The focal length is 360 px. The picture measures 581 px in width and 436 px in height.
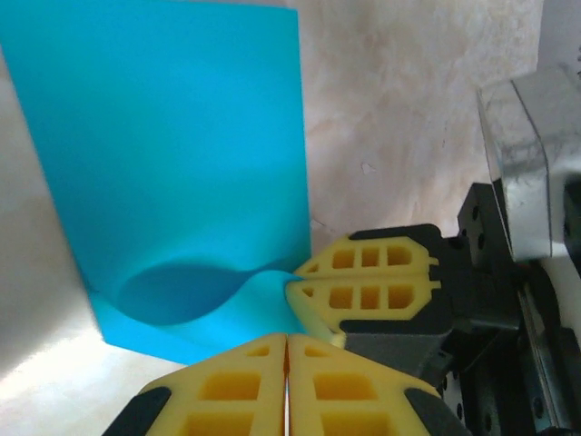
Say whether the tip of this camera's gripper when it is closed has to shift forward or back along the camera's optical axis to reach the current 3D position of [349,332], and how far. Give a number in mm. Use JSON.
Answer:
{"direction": "forward", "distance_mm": 37}

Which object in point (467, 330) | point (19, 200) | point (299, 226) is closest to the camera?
point (19, 200)

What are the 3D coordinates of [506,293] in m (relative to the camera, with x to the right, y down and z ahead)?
(0.077, 0.025, 0.123)

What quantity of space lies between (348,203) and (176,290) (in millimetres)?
108

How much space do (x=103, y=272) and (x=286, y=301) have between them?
79 mm

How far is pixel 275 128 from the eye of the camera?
0.149m

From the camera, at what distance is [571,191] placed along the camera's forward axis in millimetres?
78

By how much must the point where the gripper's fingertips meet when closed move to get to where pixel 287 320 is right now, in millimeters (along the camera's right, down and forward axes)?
(0, 9, 61)

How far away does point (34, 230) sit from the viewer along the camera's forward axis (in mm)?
93

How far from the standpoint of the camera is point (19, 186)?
0.293 feet

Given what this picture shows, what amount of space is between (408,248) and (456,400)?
0.065 metres

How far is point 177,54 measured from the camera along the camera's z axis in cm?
11.4

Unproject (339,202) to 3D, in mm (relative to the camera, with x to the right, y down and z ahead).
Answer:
(29, -10, 191)

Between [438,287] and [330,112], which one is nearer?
[438,287]

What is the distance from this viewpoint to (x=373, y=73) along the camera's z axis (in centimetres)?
19.7

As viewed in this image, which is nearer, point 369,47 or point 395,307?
point 395,307

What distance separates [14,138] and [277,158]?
0.299ft

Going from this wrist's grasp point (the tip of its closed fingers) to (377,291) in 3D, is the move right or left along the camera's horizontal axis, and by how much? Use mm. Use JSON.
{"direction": "right", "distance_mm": 36}

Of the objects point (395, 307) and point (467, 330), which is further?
point (395, 307)

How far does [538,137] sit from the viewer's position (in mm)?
82

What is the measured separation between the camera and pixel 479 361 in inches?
5.29

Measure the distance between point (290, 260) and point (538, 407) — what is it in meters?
0.103

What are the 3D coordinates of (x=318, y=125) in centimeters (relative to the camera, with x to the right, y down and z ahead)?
(1.6, -4.5, 16.9)

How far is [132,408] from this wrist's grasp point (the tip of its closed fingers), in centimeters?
4.4

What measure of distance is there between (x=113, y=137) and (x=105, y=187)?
0.049 ft

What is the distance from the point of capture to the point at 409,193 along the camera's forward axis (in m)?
0.250

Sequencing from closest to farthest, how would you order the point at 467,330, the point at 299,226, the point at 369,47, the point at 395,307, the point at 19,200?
the point at 19,200, the point at 467,330, the point at 395,307, the point at 299,226, the point at 369,47
